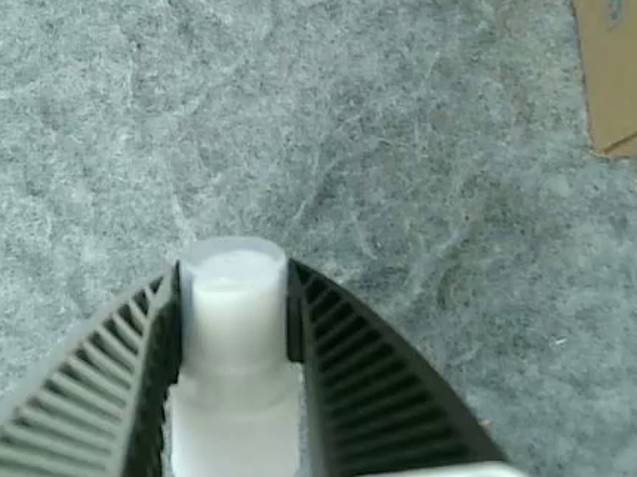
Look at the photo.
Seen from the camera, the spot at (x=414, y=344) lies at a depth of 7.8 inches.
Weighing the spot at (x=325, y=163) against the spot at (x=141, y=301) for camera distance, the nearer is the spot at (x=141, y=301).
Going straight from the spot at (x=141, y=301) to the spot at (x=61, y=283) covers 3.8 inches.
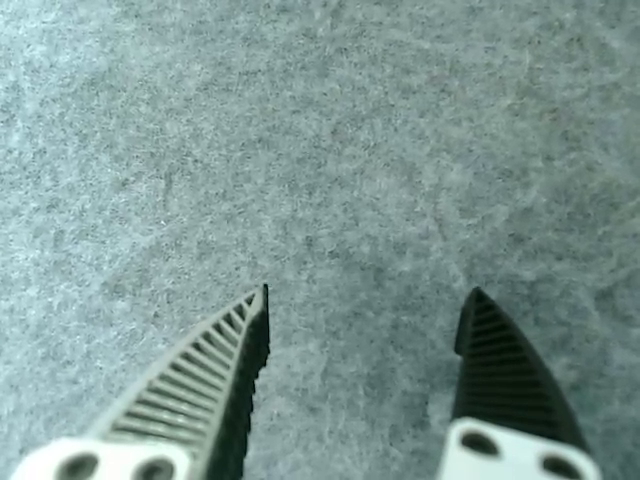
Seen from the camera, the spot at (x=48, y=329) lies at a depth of 7.4 inches.
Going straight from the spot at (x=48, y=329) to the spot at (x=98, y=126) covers 3.6 inches.
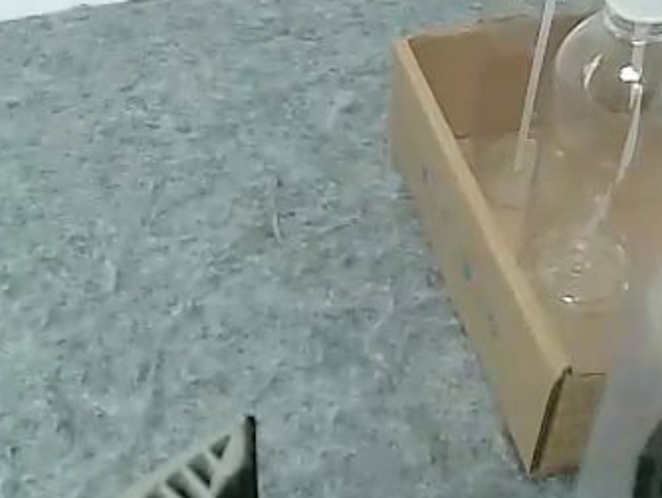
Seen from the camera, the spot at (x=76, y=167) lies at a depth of 12.5 inches.
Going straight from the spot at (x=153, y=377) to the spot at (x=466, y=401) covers 3.6 inches.
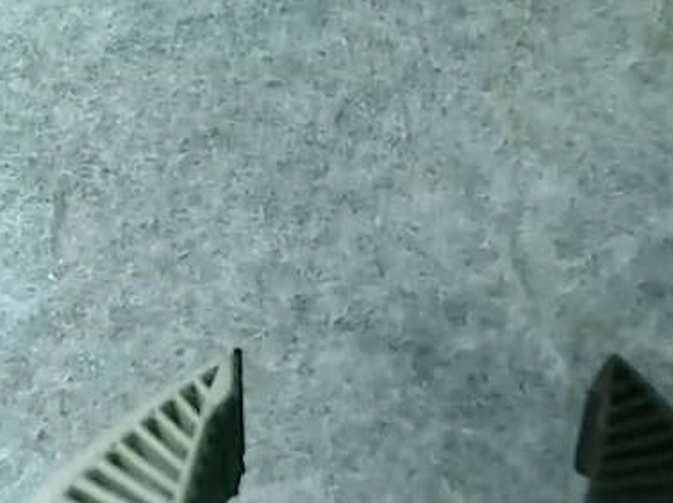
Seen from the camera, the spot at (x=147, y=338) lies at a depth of 7.6 inches.
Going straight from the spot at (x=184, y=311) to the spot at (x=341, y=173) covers 2.0 inches.
